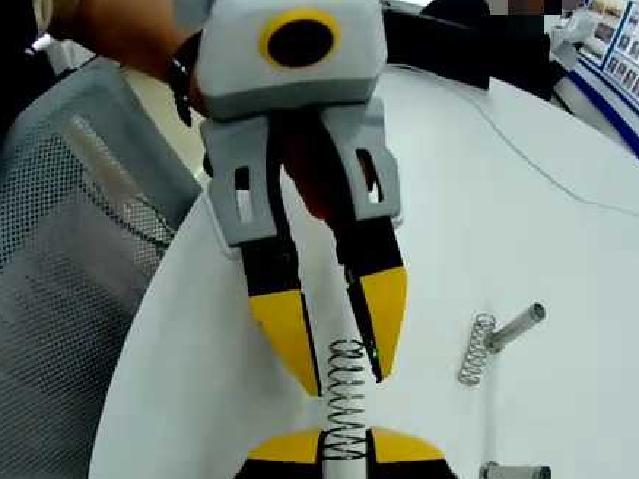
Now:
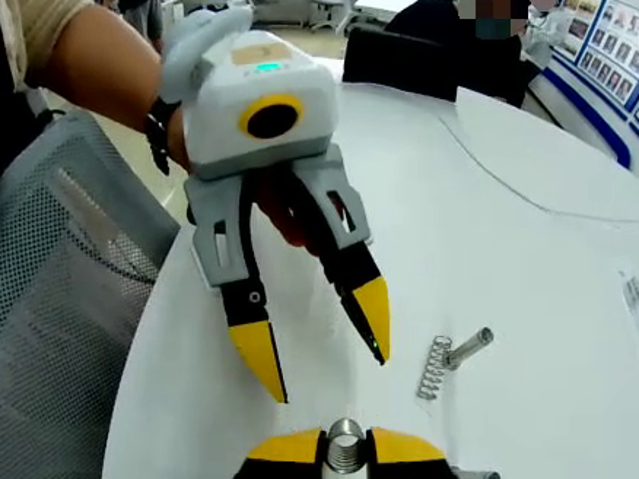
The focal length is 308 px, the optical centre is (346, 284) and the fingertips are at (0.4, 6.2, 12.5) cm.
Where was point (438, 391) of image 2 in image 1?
[481, 375]
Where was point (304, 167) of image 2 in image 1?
[335, 117]
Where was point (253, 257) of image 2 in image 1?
[282, 211]
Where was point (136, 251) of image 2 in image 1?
[153, 214]
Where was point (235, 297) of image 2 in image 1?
[258, 260]
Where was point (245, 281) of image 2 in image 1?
[272, 238]
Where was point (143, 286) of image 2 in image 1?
[158, 251]
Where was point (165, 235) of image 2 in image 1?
[186, 199]
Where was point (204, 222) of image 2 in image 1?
[223, 172]
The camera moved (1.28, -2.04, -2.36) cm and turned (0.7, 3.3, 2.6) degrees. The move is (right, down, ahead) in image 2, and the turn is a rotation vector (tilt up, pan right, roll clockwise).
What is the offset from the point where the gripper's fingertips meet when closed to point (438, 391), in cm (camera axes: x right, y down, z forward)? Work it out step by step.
Match in image 1: (481, 375)
Lens distortion: too large to triangulate
Depth by eye ≈ 22.1 cm
Right of the camera ≈ 7.1 cm
Down from the camera ≈ 8.2 cm
From the fingertips = (right, down, depth) − fingertips = (7.1, 8.2, 22.1) − (0.4, 6.2, 12.5) = (6.7, 2.0, 9.6) cm
Between the fingers? no
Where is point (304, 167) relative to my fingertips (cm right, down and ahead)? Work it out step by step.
Match in image 1: (335, 117)
Lens distortion: too large to triangulate
Depth by eye ≈ 16.2 cm
Right of the camera ≈ -2.4 cm
Down from the camera ≈ -6.5 cm
From the fingertips = (right, down, depth) − fingertips = (-2.4, -6.5, 16.2) − (0.4, 6.2, 12.5) = (-2.8, -12.7, 3.7) cm
Between the fingers? no
